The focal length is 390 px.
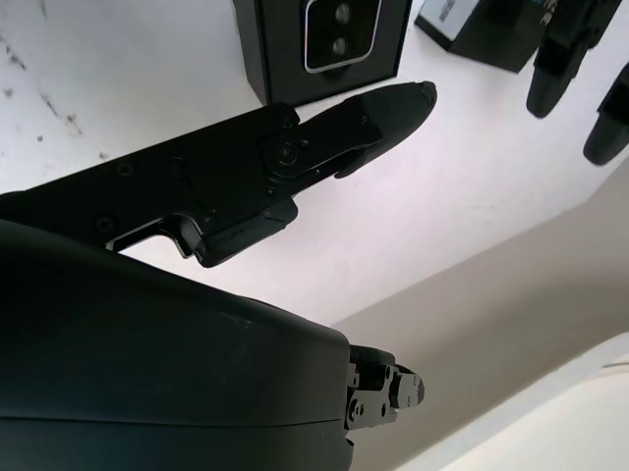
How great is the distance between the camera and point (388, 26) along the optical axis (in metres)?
0.21

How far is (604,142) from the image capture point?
0.760 ft

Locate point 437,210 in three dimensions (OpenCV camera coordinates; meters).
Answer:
(0.161, -0.036, 0.543)

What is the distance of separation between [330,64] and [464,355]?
1.04 m

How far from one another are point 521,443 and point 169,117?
102.6 centimetres

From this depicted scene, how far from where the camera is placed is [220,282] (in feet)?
1.39

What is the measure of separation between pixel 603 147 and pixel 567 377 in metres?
0.77

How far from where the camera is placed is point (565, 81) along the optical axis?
258 mm

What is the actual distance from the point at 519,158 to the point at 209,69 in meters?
0.46

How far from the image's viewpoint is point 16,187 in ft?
0.74

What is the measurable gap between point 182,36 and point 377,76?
11.3cm

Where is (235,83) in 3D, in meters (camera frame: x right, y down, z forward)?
(-0.055, -0.095, 0.240)

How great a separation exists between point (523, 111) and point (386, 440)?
2.814 feet

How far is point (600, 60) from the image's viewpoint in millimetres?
425

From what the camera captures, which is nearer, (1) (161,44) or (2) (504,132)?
(1) (161,44)

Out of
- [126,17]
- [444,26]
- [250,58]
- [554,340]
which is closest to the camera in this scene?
[126,17]

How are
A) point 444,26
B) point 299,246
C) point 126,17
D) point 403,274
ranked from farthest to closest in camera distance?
1. point 403,274
2. point 299,246
3. point 444,26
4. point 126,17

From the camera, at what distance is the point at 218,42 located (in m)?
0.21

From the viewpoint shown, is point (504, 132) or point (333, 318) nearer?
point (504, 132)

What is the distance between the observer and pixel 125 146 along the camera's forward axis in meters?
0.24

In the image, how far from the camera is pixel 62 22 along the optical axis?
17.4 centimetres

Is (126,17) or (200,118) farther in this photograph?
(200,118)

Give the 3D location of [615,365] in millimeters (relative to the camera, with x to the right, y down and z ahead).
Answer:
(642, 284, 838)
